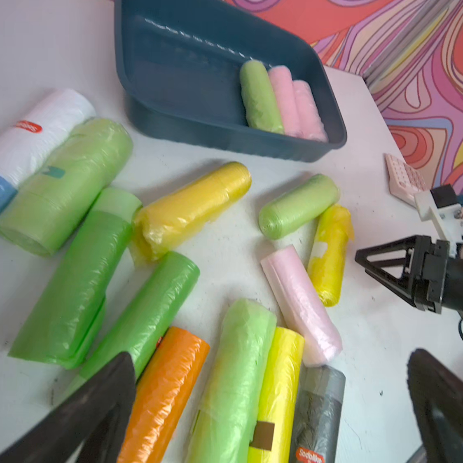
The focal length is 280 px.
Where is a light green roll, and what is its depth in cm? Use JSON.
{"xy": [303, 202], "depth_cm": 39.7}
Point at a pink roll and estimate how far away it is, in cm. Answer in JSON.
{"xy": [303, 311], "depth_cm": 32.3}
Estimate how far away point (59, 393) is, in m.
0.223
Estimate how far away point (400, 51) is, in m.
0.750
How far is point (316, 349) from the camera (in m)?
0.314
